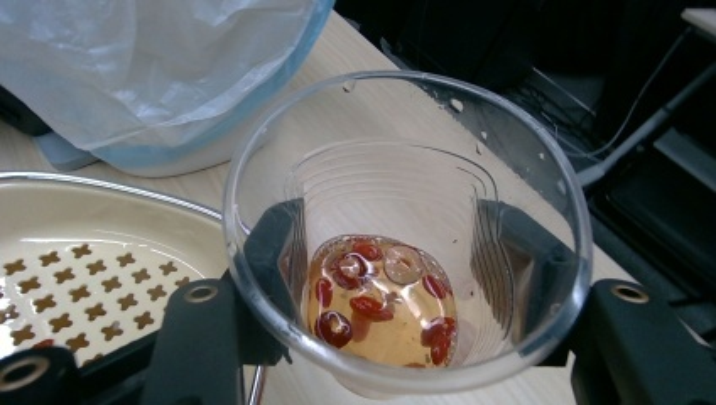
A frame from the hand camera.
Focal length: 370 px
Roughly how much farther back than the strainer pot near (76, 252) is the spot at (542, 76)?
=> 1.909 meters.
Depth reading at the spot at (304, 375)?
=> 0.252 meters.
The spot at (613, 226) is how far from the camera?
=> 0.939 meters.
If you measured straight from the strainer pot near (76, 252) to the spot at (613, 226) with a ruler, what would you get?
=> 1.106 meters.
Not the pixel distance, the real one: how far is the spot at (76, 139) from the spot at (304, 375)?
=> 0.232 meters.
